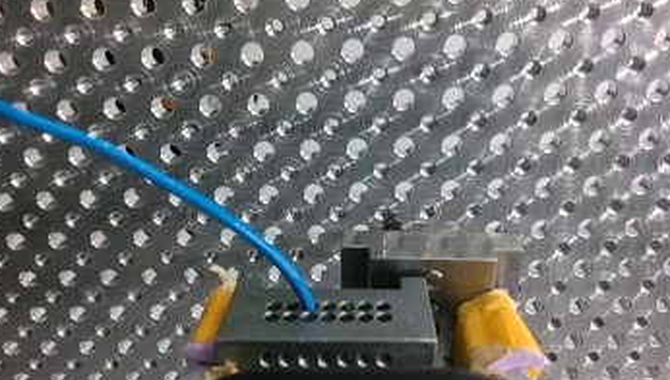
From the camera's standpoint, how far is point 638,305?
0.866 feet

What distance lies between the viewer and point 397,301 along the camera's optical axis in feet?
0.373

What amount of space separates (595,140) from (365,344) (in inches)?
6.91

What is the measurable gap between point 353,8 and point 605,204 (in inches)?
5.27

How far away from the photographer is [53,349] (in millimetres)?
296

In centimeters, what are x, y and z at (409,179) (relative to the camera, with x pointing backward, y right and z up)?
(-25.0, 3.2, 0.5)

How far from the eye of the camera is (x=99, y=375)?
300mm

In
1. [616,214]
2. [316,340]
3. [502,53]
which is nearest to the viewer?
[316,340]

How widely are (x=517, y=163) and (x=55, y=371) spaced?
25.0cm

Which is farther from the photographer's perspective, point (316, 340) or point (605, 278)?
point (605, 278)

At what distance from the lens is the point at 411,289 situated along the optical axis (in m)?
0.117

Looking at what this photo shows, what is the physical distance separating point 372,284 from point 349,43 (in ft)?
0.429

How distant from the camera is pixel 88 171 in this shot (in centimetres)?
25.9

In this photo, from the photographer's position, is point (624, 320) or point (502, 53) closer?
point (502, 53)

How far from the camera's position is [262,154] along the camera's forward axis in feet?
0.821

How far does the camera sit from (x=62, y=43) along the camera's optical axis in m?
0.239

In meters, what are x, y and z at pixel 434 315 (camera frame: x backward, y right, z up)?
(-0.127, 0.022, -0.028)

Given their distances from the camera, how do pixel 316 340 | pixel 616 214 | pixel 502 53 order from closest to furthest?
pixel 316 340, pixel 502 53, pixel 616 214

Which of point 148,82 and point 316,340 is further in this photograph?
point 148,82

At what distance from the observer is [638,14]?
0.219 metres

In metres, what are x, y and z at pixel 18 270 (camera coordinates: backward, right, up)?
(-0.280, -0.149, -0.038)

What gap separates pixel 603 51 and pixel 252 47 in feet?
0.446

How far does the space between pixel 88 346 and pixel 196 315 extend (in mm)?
61
